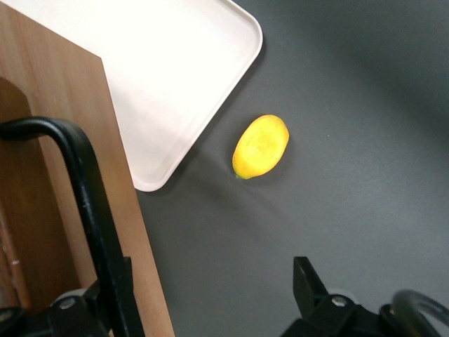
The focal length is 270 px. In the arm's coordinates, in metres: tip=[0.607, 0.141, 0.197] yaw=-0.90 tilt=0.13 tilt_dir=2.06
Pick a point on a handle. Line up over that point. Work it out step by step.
Handle: pixel (88, 190)
Spot straight below the gripper: (242, 191)
Error right in the image ≈ -0.038 m
Error up in the image ≈ 0.050 m
Image right, in the arm's axes = (cos(yaw), sin(yaw)) = (cos(-0.90), sin(-0.90)) = (0.622, -0.783)
Image up, in the arm's axes = (-sin(yaw), cos(yaw)) = (0.783, 0.622)
Move = error right * image right + error up * image up = -0.038 * (0.622, -0.783) + 0.050 * (0.783, 0.622) = (0.016, 0.061) m
Target = tip + move = (0.607, 0.141) + (0.016, 0.061) = (0.623, 0.202) m
Length of the move = sqrt(0.016^2 + 0.061^2) = 0.063 m
Lined up before the move (within 0.02 m)? 0.063 >= 0.02, so no
